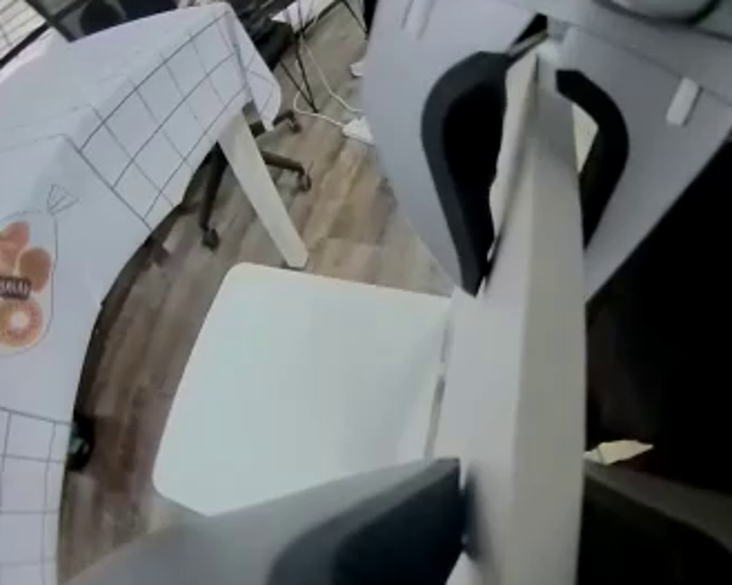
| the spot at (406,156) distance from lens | 0.100 m |
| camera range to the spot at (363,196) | 1.224 m |
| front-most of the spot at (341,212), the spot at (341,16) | The spot at (341,212) |
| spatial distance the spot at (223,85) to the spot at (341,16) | 2.272 m |
